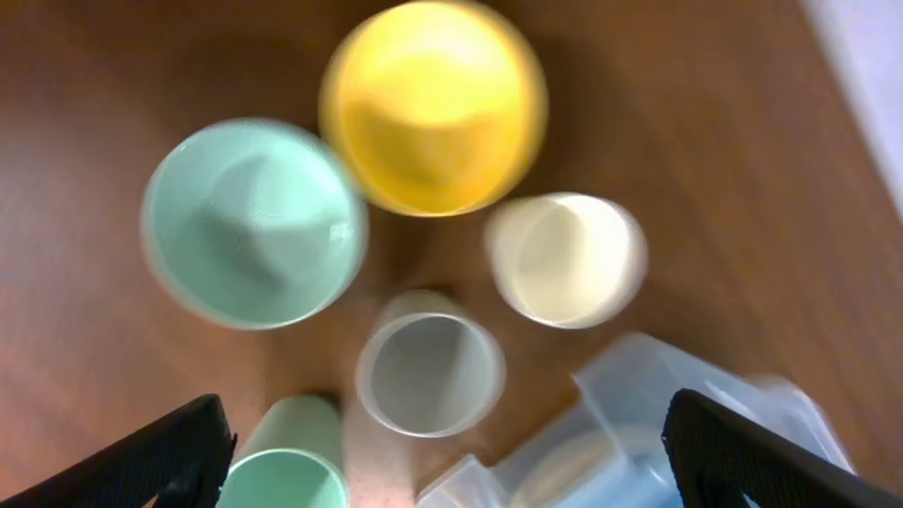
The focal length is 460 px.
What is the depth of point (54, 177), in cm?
28.2
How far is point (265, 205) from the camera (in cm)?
30.0
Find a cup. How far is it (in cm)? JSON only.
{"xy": [566, 242], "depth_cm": 32.9}
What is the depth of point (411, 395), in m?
0.281
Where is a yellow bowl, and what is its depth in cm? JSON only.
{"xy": [433, 92], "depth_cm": 29.9}
